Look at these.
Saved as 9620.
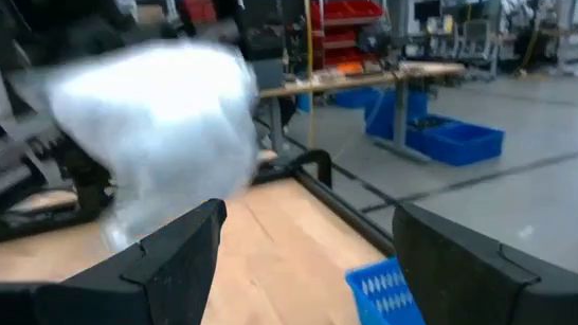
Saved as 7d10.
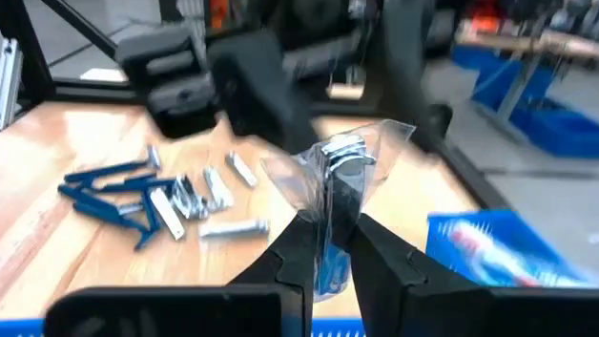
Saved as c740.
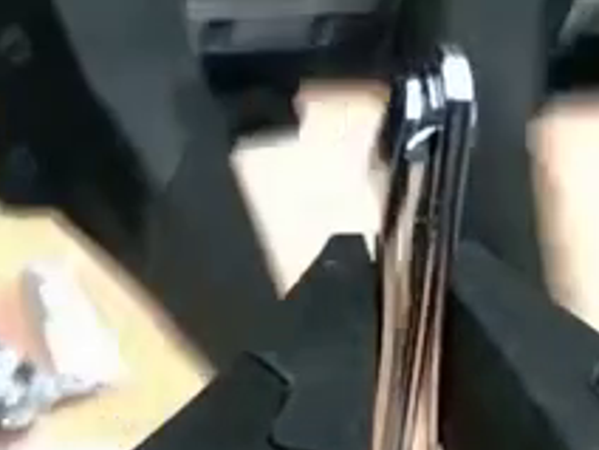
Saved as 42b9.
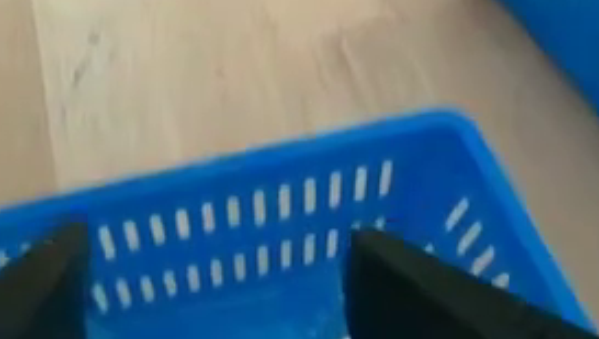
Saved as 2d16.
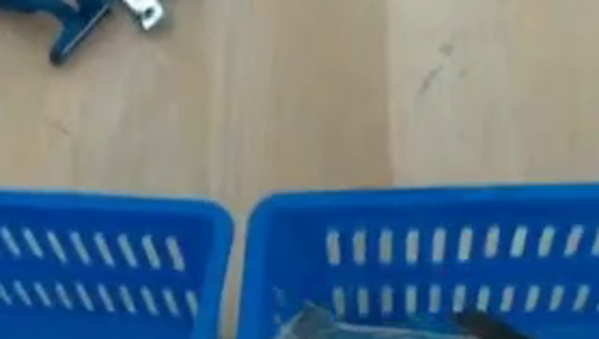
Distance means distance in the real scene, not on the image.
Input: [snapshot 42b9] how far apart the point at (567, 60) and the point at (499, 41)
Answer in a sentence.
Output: They're about 2.9 cm apart.
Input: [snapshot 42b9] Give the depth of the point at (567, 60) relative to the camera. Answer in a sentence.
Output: It's about 26.5 cm away.
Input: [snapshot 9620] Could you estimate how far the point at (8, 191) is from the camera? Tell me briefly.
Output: Close to 16.3 cm.
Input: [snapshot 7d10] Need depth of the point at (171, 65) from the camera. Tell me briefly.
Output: Somewhere near 14.3 cm.
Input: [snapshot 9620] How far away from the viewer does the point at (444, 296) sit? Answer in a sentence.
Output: The depth is 8.1 cm.
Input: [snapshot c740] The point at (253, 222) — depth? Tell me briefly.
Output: 12.3 cm from the camera.
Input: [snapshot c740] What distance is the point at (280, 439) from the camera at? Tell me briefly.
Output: 6.3 cm or so.
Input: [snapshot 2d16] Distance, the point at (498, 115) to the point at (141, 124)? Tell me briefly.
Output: About 13.8 cm.
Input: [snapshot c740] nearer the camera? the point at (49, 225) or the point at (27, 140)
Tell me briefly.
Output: Looks like the point at (27, 140).
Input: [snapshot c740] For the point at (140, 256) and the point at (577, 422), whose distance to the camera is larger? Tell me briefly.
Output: Looks like the point at (140, 256).
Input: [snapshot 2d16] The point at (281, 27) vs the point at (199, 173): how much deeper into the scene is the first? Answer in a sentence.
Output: The gap is 4.2 cm.
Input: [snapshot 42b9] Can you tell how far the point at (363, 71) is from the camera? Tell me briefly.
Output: 27.6 cm from the camera.
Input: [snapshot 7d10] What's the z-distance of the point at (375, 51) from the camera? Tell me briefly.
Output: About 15.3 cm.
